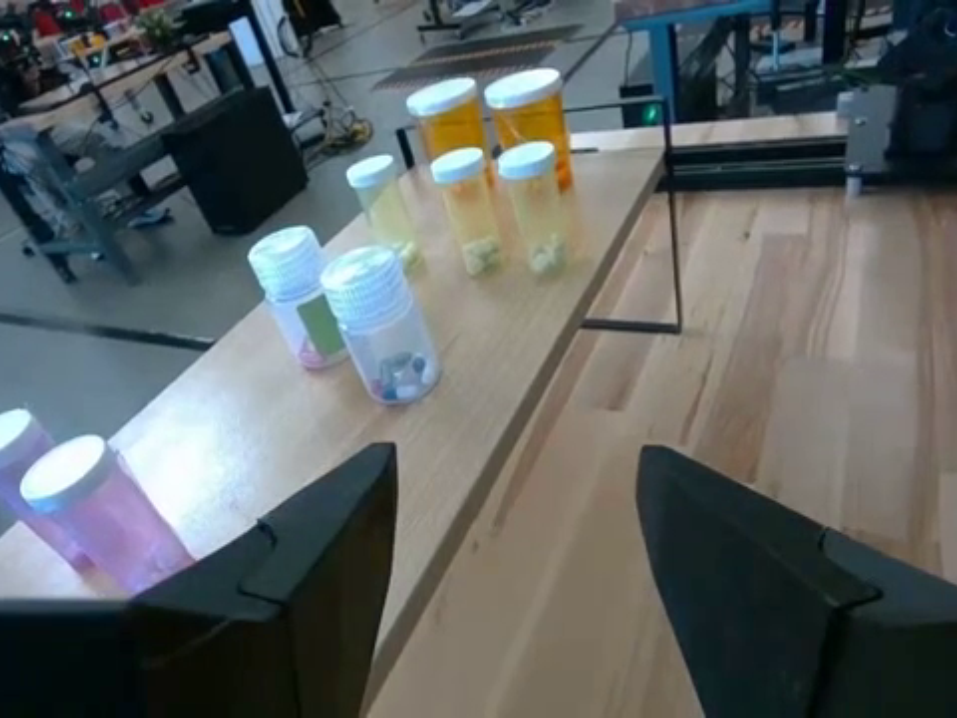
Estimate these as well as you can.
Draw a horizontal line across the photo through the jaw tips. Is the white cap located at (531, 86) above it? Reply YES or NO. YES.
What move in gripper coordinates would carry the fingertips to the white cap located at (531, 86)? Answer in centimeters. Right by 2.3 cm, up by 7.9 cm and forward by 30.2 cm.
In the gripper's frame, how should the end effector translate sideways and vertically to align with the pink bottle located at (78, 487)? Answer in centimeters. Left by 12.4 cm and down by 4.1 cm.
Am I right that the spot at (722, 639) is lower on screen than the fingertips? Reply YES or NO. YES.
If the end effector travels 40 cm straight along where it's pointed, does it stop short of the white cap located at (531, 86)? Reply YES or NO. NO.
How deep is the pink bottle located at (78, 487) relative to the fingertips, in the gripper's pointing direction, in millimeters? ~65 mm.
